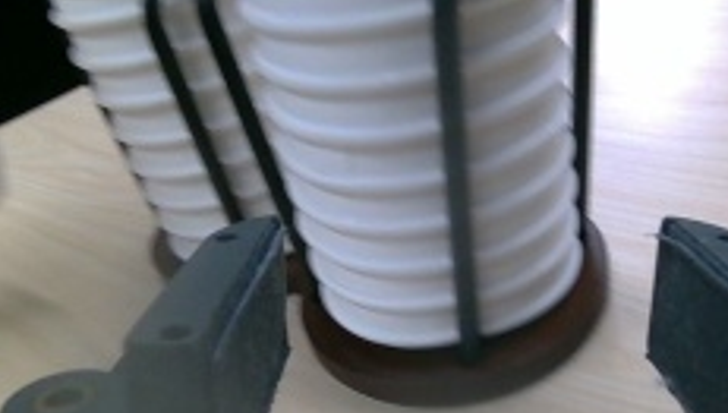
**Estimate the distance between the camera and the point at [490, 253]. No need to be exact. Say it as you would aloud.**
eighteen centimetres

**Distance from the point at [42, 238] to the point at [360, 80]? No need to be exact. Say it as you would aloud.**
twenty-seven centimetres

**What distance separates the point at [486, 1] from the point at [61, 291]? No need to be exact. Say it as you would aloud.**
twenty-five centimetres

